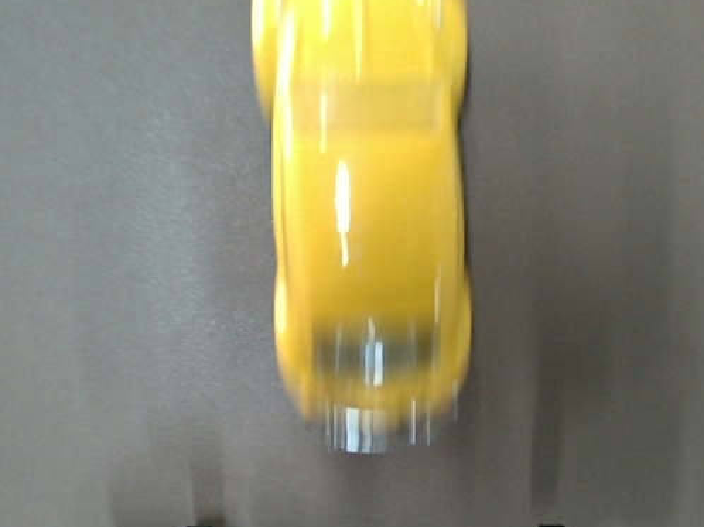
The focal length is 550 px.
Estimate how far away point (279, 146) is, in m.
0.115
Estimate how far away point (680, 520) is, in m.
0.161
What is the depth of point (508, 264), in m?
0.146
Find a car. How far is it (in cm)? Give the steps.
Position in the image: (366, 223)
Edges: (273, 218), (465, 215)
Size in pixels = sqrt((465 - 273)^2 + (218 - 215)^2) = 192 px
Actual size: about 4.3 cm
Distance = focal length * actual size / size in pixels = 550 * 4.3 / 192 = 12.3 cm
